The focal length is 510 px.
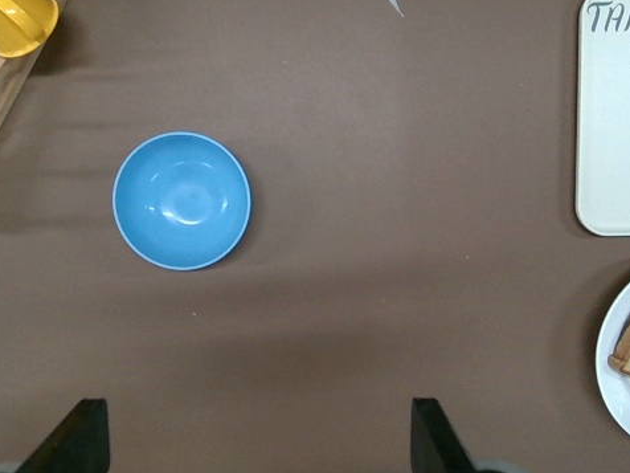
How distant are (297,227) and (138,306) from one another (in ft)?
0.632

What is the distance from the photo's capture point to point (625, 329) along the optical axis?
1.828 ft

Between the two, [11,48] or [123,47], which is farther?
[123,47]

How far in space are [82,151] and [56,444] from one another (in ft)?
1.547

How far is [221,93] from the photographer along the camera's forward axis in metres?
0.532

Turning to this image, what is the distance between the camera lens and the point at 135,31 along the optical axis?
0.521m

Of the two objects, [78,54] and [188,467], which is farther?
[188,467]

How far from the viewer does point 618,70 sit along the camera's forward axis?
54.6 centimetres

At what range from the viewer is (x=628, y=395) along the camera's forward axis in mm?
563

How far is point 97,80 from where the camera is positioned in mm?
524

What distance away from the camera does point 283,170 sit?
1.782 feet

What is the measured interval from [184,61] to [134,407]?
1.242 feet

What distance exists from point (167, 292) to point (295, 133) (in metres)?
0.220

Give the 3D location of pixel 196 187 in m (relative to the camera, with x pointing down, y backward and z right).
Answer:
(-0.051, -0.527, -0.124)

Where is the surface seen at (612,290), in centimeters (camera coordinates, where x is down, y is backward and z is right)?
(5.9, -57.3, 32.4)

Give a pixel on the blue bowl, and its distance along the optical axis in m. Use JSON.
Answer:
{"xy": [183, 199], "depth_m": 0.529}

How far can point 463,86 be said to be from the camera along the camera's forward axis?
1.781ft

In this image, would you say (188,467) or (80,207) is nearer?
(80,207)
